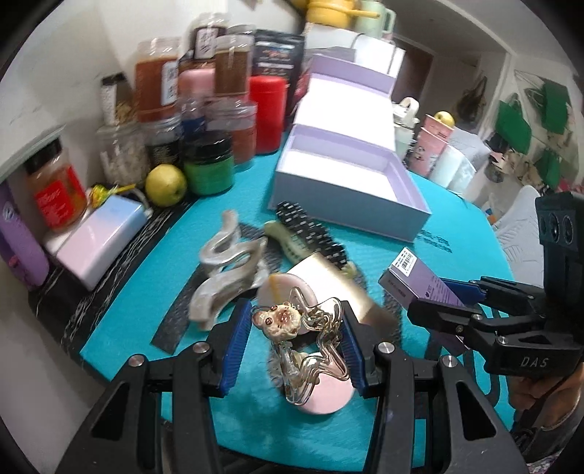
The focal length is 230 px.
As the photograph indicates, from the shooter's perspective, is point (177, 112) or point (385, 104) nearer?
point (177, 112)

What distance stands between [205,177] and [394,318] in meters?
0.272

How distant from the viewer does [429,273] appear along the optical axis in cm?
15.5

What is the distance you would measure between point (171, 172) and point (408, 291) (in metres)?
0.286

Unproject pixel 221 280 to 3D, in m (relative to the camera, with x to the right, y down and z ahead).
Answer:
(-0.056, 0.027, 0.172)

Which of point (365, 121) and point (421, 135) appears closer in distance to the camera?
point (365, 121)

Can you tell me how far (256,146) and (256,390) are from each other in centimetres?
38.7

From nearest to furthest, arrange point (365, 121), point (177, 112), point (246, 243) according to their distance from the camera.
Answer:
point (246, 243) < point (177, 112) < point (365, 121)

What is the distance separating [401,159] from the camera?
1.720 feet

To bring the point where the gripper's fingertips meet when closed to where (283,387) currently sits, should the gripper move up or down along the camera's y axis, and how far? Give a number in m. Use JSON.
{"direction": "down", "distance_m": 0.075}

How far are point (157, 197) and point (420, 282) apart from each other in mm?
296

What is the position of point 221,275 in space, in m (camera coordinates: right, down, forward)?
(-0.057, 0.023, 0.175)

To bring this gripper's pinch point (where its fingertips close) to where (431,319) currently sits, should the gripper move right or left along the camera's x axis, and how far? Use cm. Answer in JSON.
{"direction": "right", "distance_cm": 9.1}

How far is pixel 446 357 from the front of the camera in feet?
0.206

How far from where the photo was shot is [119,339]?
0.469ft

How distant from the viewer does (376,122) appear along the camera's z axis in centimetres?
42.6

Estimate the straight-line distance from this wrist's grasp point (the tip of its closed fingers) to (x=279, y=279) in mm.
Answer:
43

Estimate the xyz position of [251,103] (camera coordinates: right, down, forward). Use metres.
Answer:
(-0.062, -0.229, 0.300)

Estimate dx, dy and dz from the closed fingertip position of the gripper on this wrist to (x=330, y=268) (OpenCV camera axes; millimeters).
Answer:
(34, -16, 55)

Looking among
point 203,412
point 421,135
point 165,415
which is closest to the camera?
point 203,412

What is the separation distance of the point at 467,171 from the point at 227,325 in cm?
64.5

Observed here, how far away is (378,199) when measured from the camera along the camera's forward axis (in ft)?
0.868

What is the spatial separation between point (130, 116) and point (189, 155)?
12.8 centimetres

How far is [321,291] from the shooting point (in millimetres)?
171

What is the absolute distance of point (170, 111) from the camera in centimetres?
22.7

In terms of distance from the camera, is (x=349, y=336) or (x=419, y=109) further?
(x=419, y=109)

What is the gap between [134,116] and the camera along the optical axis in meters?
0.224
